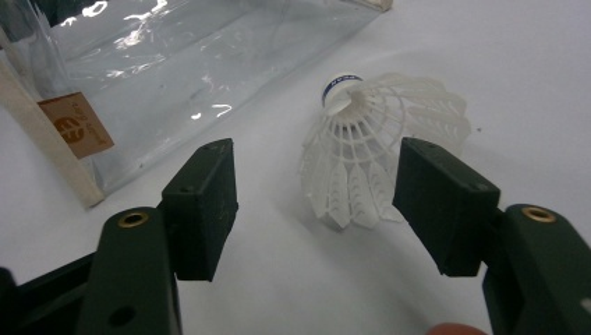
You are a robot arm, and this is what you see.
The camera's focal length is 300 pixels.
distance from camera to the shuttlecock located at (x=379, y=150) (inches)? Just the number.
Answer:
5.9
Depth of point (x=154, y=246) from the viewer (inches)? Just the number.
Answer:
2.4
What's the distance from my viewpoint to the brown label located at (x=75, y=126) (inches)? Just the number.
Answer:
5.5
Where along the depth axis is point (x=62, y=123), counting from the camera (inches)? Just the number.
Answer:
5.4
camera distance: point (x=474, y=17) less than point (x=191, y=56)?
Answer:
yes
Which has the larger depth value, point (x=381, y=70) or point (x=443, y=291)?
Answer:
point (x=381, y=70)
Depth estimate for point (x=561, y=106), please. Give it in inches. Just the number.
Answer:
5.8
